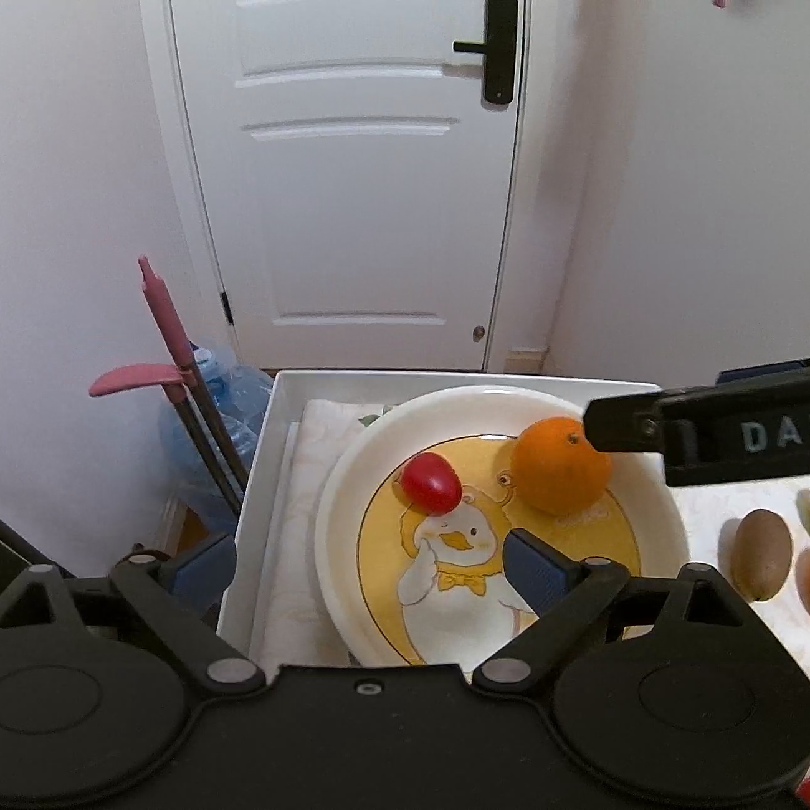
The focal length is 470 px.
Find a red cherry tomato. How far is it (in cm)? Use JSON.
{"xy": [429, 479], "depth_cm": 24.3}
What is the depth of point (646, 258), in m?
0.717
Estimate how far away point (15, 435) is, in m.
0.539
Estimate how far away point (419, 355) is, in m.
1.387
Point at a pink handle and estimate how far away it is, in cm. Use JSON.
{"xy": [156, 291], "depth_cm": 34.0}
